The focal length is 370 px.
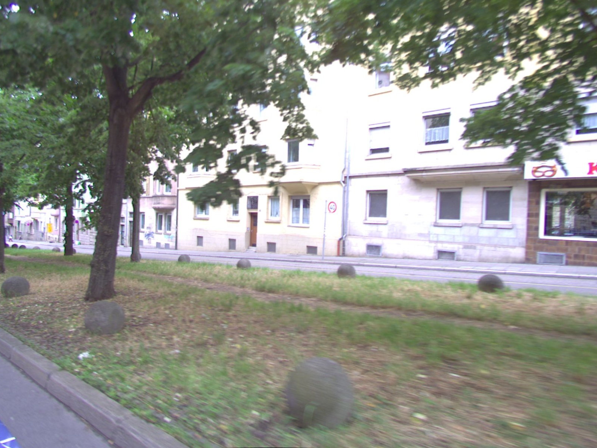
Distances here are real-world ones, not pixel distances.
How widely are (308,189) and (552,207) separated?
453 inches

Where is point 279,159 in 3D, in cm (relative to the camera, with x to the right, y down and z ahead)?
(-22, -70, 418)

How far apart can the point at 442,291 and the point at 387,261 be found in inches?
421

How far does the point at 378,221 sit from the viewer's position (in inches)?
776

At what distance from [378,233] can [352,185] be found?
2.89m

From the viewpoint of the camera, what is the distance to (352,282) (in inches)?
342

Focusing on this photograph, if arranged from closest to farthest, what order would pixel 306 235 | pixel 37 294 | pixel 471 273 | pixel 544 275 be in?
pixel 37 294, pixel 544 275, pixel 471 273, pixel 306 235

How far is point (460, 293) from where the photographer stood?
7.89m

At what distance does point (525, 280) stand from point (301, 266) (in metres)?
9.19

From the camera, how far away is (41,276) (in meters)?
10.9

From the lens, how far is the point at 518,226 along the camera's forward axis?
15.8m

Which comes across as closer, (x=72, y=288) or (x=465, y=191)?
(x=72, y=288)

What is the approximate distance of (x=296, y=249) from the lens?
74.2ft

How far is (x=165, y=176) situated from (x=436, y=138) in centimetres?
1278

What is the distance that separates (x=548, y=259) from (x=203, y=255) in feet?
66.2

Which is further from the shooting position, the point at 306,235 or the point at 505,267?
the point at 306,235

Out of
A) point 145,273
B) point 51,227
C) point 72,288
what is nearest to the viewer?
point 72,288

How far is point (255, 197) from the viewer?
24945mm

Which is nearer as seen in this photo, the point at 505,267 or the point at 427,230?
the point at 505,267

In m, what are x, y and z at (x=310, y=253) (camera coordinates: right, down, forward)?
(0.71, 1.68, 22.19)

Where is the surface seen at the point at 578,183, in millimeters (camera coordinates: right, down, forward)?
(10314, -1439, 14560)

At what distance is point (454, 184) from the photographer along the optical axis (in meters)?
17.3

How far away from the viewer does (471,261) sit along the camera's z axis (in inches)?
659
